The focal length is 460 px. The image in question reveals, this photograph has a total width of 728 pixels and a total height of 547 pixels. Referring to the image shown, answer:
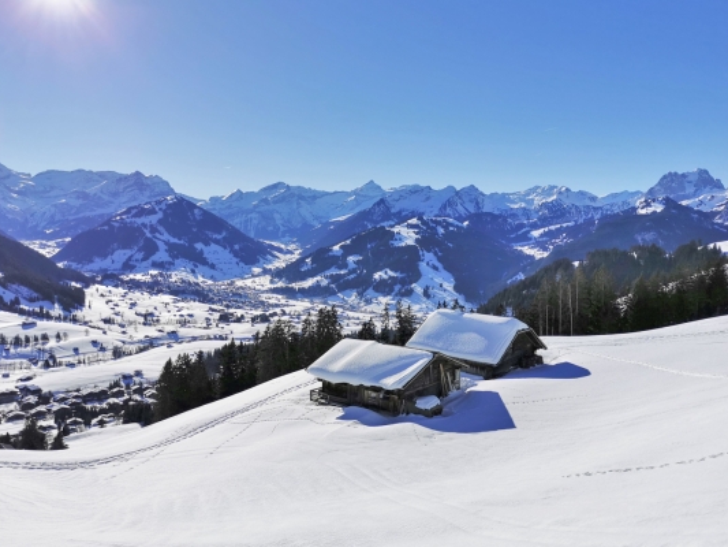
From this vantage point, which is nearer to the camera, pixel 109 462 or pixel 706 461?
pixel 706 461

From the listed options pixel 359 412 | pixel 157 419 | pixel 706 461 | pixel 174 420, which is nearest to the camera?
pixel 706 461

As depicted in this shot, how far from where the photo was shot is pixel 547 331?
77.6 metres

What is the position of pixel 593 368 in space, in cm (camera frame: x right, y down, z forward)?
(2010, 834, 4093)

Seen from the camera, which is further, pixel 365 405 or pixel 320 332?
pixel 320 332

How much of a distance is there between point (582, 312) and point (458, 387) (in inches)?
1757

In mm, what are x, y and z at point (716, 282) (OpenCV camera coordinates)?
(59238, 1523, 78995)

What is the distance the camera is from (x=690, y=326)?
54.9m

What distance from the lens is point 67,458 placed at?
95.5 ft

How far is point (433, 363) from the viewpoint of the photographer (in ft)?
124

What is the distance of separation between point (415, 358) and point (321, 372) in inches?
307

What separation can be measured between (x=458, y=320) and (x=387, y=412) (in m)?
18.1

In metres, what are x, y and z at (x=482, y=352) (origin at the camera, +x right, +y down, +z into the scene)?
(11.46, 7.61, 44.86)

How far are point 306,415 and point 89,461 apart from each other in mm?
14300

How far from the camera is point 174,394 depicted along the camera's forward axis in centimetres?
6490

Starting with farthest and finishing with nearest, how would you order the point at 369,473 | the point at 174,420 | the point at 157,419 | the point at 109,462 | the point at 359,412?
the point at 157,419
the point at 174,420
the point at 359,412
the point at 109,462
the point at 369,473

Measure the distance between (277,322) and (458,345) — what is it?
3285 cm

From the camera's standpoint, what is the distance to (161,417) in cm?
6572

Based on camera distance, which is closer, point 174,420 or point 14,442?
point 174,420

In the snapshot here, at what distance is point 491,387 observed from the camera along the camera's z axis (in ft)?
126

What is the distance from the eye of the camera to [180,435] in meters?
33.6

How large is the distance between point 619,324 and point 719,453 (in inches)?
2520

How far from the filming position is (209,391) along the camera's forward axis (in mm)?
67306
